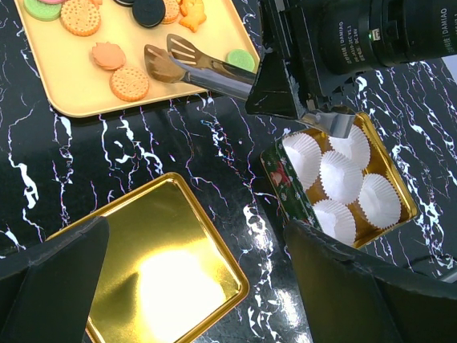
### Reading the scene left to right like a line of text, which comes first, the green cookie @ column 44, row 11 or the black cookie @ column 149, row 5?
The green cookie

### Would a gripper entering from the right border of the photo reach the orange cookie @ column 80, row 14 sooner than one entering from the left border?
No

### If you stood beside the camera facing the same way as the lens, which side is the green cookie @ column 44, row 11 on, right or left?
Left

### If the orange cookie @ column 80, row 14 and the black cookie @ column 149, row 5 are sorted by x with reverse=False, which ends up last, the black cookie @ column 149, row 5 or the orange cookie @ column 80, row 14?
The black cookie

